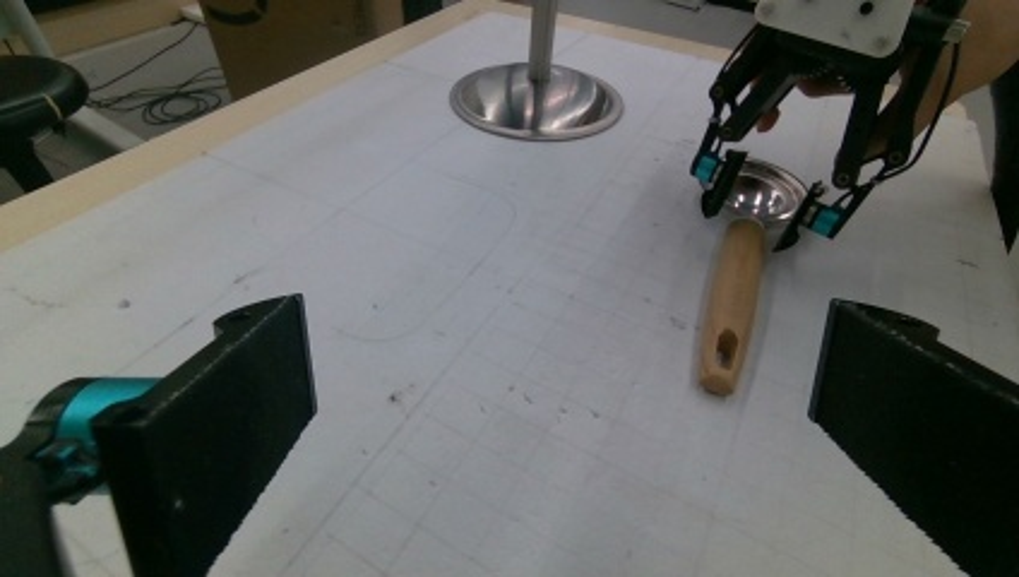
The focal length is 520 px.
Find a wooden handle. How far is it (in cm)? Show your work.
Location: (731, 311)
Opposite edges: (710, 302), (752, 311)
Span in the image = sqrt((752 - 710)**2 + (311 - 302)**2) = 43 px
Actual span ~ 2.0 cm
Distance = focal length * actual span / span in the image = 520 * 2.0 / 43 = 24.2 cm
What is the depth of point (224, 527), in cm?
6.9
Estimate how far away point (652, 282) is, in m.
0.293
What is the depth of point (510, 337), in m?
0.259
